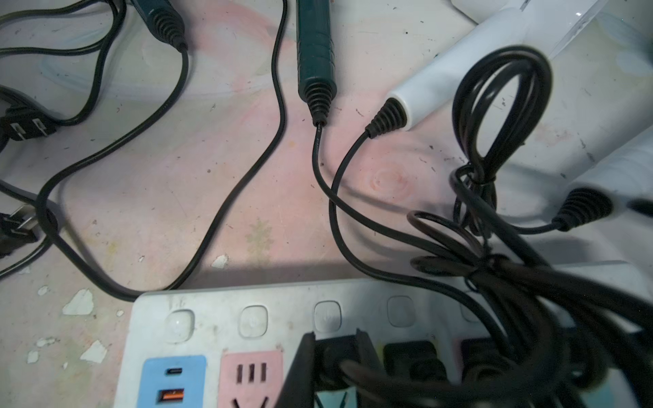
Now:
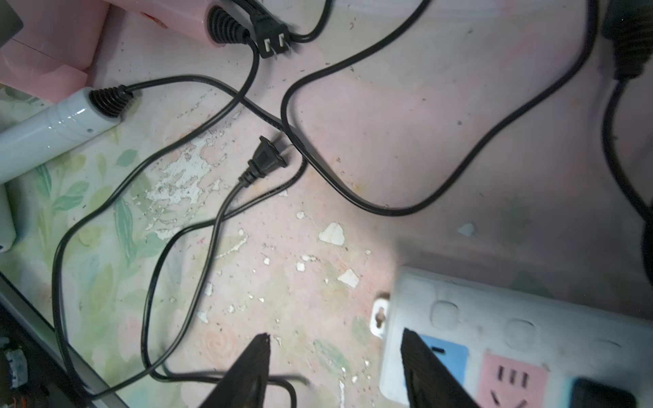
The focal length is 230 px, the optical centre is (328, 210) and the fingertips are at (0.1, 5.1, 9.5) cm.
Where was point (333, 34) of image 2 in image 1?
[100, 116]
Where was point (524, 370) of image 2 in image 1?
[261, 360]
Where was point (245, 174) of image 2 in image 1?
out of view
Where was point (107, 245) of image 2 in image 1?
out of view
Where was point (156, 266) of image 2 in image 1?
out of view
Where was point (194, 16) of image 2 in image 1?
out of view
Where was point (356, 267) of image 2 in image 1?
[105, 335]
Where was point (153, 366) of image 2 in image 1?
out of view
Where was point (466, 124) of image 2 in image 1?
[214, 171]
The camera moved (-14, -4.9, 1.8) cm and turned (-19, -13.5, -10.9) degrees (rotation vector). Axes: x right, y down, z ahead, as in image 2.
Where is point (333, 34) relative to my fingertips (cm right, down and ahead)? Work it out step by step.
Match in image 1: (100, 116)
Lens distortion: small
Without the rotation = (100, 116) rotated by (19, 13.5, 10.9) degrees = (180, -2)
Disparity in x = 180 - 333 = -153 px
Pixels from centre = 180 - 328 = -148 px
Depth = (focal length * move right - pixels from centre * move ahead) / disparity = (230 * (-14) - (-148) * 1.8) / (-153) = (-3220 - (-266.4)) / (-153) = -2953.6 / (-153) = 19.3 cm
Right of the camera: about 0.4 cm
Down from the camera: about -13.8 cm
From the fingertips = (right, down, depth) - fingertips = (0.4, -13.8, 19.3) - (0.1, 5.1, 9.5) = (0.3, -18.9, 9.8) cm
Is that point where the fingertips would close? no
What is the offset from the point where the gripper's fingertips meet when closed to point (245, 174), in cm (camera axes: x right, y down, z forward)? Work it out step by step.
Match in image 1: out of view, so can't triangulate
Estimated depth: about 19.5 cm
Right of the camera: about -7.0 cm
Down from the camera: about -2.8 cm
From the fingertips = (right, down, depth) - fingertips = (-7.0, -2.8, 19.5) - (0.1, 5.1, 9.5) = (-7.1, -7.9, 10.0) cm
Is that point where the fingertips would close? no
